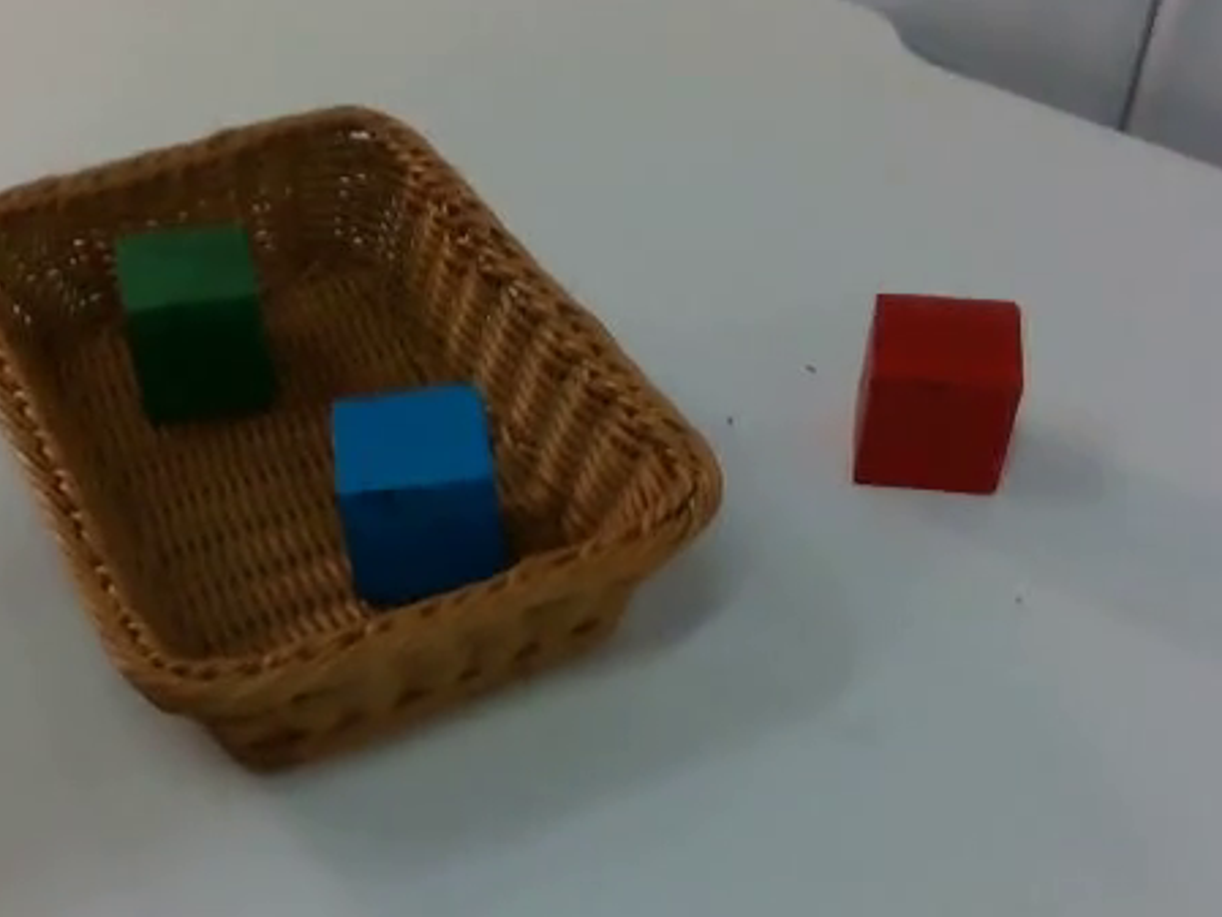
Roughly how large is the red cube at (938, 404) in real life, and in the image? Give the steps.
Actual size ≈ 6.5 cm
Opposite edges: (931, 487), (949, 300)
Apparent size = sqrt((949 - 931)^2 + (487 - 300)^2) = 188 px
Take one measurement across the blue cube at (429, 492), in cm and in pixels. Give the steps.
Actual size ≈ 5.0 cm
Opposite edges: (338, 508), (497, 481)
Apparent size = sqrt((497 - 338)^2 + (508 - 481)^2) = 161 px
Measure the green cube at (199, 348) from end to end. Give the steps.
Actual size ≈ 7.0 cm
Opposite edges: (178, 229), (211, 416)
Apparent size = sqrt((211 - 178)^2 + (416 - 229)^2) = 190 px
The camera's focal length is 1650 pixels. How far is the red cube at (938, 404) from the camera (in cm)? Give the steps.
Distance from the camera = focal length * actual size / apparent size = 1650 * 6.5 / 188 = 57.0 cm
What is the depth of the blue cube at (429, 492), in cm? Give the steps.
Distance from the camera = focal length * actual size / apparent size = 1650 * 5.0 / 161 = 51.2 cm
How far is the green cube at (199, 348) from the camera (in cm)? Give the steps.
Distance from the camera = focal length * actual size / apparent size = 1650 * 7.0 / 190 = 60.8 cm
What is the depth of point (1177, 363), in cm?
63.1
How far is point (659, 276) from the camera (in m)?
0.689
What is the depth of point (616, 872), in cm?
48.4
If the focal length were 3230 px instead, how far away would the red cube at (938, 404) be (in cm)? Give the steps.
Distance from the camera = focal length * actual size / apparent size = 3230 * 6.5 / 188 = 111.7 cm
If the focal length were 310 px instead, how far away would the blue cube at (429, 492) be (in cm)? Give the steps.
Distance from the camera = focal length * actual size / apparent size = 310 * 5.0 / 161 = 9.6 cm
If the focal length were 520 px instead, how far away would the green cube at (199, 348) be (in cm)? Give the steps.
Distance from the camera = focal length * actual size / apparent size = 520 * 7.0 / 190 = 19.2 cm
